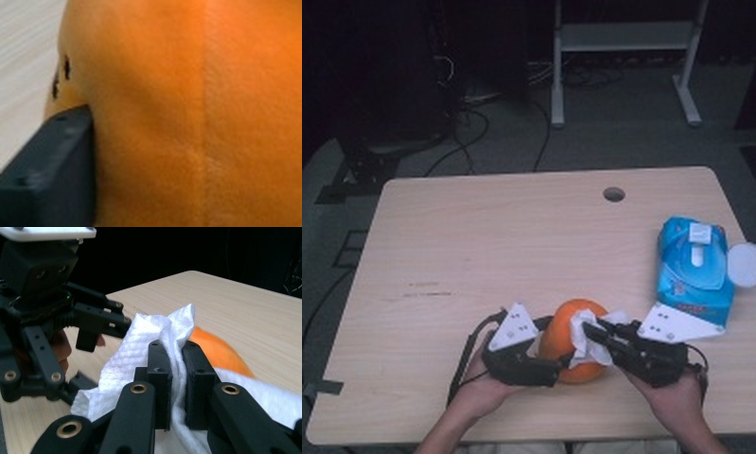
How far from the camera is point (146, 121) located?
80mm

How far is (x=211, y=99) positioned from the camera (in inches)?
2.97

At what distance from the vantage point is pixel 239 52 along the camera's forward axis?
0.076 m

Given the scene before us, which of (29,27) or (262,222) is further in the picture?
(29,27)

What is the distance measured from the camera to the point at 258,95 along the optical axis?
75 mm

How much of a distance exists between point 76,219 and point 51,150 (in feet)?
0.044

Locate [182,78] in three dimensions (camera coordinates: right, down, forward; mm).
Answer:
(6, -6, 77)

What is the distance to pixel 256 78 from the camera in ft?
0.247

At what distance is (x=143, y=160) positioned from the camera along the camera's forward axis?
0.263 feet

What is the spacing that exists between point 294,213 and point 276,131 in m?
0.015

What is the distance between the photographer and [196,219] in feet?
0.253

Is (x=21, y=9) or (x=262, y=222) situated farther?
(x=21, y=9)

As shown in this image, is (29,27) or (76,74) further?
(29,27)

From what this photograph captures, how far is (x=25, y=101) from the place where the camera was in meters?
0.251

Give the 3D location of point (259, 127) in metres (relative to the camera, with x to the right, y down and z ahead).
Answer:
(0.019, 0.002, 0.075)

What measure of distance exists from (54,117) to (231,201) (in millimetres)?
38

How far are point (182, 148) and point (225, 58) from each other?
0.017 m

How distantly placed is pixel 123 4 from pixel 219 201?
4.0 cm

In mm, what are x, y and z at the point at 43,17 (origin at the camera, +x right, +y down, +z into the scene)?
(-72, -65, 310)

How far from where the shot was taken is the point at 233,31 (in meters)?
0.076

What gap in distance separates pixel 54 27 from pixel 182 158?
24.3cm
